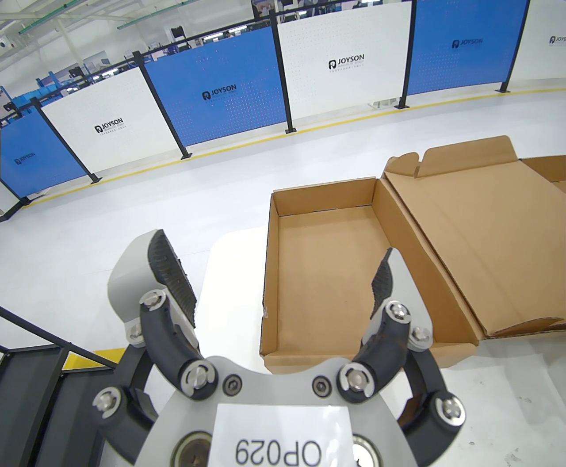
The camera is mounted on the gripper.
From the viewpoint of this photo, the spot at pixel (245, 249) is 42.2 centimeters away.
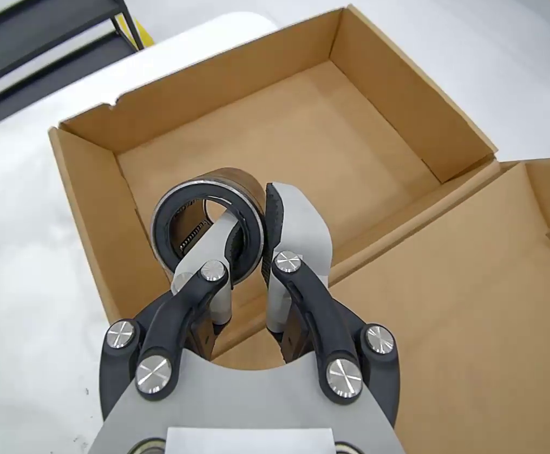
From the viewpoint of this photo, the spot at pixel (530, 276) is 19.8 centimeters away.
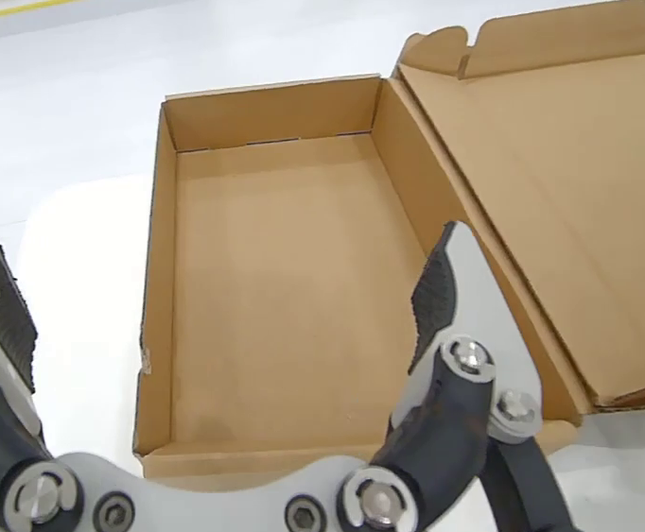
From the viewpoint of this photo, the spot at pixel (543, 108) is 42.6 centimeters away.
